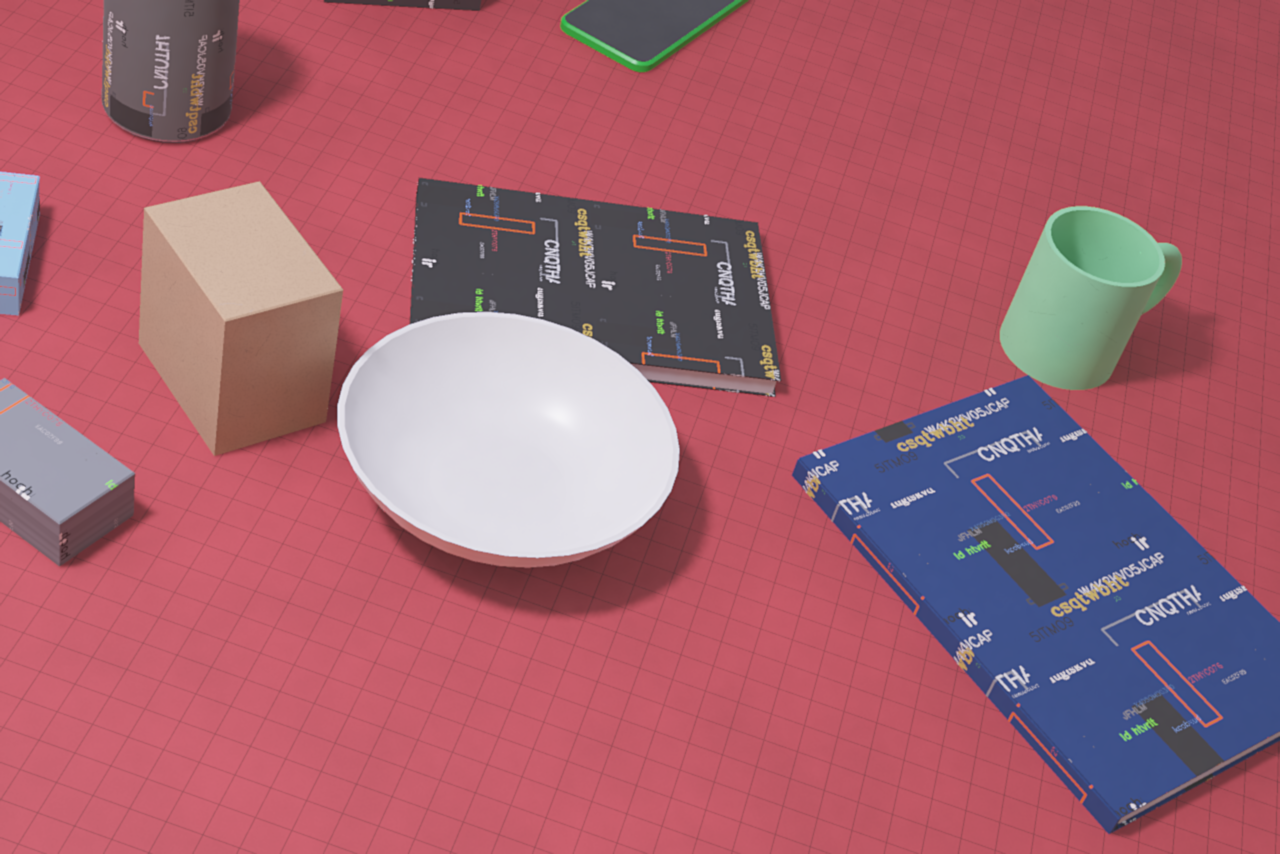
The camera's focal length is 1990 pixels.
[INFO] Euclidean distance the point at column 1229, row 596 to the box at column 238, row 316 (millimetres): 524
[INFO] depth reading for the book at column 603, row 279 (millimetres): 1113
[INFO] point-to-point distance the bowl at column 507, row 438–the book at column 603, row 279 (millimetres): 137
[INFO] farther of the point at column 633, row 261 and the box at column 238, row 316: point at column 633, row 261
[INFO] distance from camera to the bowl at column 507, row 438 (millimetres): 1020
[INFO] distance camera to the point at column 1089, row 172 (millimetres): 1316
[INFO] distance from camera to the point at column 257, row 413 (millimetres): 972
